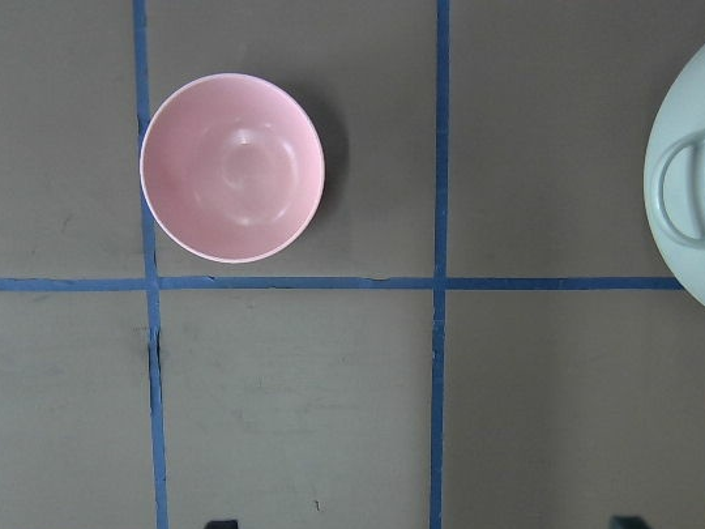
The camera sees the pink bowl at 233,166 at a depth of 48.1 centimeters.
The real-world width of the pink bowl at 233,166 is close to 13.4 centimeters.
